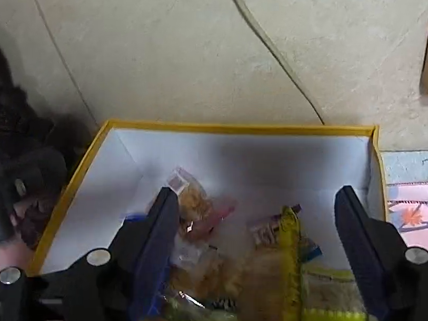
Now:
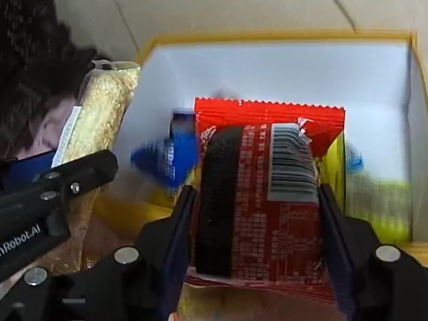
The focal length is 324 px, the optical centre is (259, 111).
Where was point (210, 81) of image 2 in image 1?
[167, 162]
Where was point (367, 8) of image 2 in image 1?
[328, 89]
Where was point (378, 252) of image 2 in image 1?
on the gripper
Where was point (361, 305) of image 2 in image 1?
on the gripper
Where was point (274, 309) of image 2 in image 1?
out of view
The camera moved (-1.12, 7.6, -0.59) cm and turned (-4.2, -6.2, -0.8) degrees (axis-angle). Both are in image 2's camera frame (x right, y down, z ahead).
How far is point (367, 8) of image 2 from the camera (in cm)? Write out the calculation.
In image 1: (328, 89)
Lens distortion: too large to triangulate
Depth by eye ~ 37.7 cm
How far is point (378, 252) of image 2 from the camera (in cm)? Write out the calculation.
In image 1: it moves with the camera, so can't triangulate
Depth by eye ~ 7.6 cm
